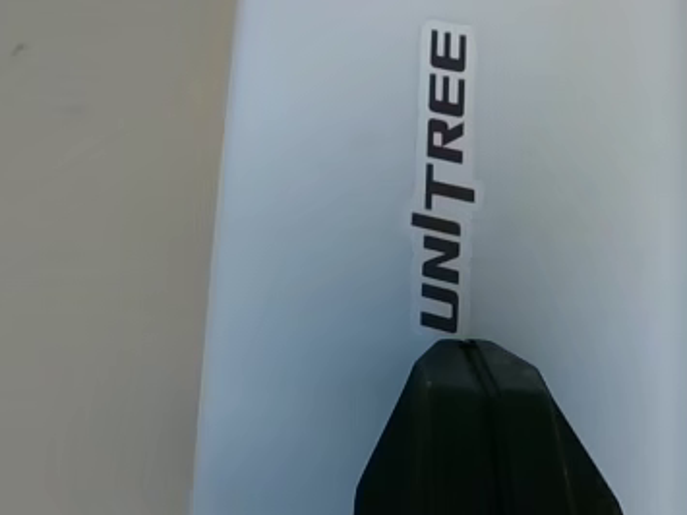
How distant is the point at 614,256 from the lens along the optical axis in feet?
0.413

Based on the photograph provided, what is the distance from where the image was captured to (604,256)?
12.6cm

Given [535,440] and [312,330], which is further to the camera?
[312,330]

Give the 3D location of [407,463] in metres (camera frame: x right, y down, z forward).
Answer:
(0.007, 0.023, 0.085)

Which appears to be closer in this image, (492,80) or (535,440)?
(535,440)

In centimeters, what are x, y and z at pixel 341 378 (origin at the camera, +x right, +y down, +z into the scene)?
(0.0, 2.0, 12.5)

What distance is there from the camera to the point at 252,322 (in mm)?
130

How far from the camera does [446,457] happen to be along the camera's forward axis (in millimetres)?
84

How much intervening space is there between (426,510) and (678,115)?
0.294ft

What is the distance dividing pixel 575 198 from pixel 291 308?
0.052 m

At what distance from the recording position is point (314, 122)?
0.449 feet

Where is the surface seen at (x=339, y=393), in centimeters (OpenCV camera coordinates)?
(-0.1, 2.2, 12.4)

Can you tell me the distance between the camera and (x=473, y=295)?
0.414ft

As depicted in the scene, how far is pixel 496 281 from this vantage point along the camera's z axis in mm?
126

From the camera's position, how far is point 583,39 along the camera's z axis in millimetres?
136

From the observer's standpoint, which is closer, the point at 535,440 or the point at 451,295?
the point at 535,440

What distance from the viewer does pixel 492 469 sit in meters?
0.083

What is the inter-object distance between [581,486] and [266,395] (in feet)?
0.200

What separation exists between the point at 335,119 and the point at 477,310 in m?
0.041

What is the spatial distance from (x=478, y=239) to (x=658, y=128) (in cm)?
3.7

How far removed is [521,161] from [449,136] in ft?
0.043
